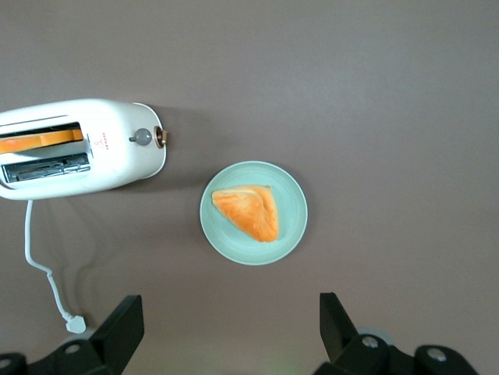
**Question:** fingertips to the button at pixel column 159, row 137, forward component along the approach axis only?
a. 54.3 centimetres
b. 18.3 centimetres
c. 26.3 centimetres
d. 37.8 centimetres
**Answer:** d

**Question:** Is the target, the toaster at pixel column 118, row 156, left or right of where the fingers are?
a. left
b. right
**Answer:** a

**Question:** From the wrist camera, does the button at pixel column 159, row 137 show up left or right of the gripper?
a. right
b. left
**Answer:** b

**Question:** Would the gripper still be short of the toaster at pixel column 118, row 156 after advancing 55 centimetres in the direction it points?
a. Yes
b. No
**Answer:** b

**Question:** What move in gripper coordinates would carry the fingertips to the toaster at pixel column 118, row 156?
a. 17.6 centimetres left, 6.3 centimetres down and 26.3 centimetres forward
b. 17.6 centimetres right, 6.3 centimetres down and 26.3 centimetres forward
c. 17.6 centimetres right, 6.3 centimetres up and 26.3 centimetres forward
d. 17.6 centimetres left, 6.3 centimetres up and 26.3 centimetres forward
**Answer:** d

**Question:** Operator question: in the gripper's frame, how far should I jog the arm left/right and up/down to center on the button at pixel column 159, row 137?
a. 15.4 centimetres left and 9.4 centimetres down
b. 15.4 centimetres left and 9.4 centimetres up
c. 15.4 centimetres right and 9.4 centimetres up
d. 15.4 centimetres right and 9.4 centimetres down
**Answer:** b

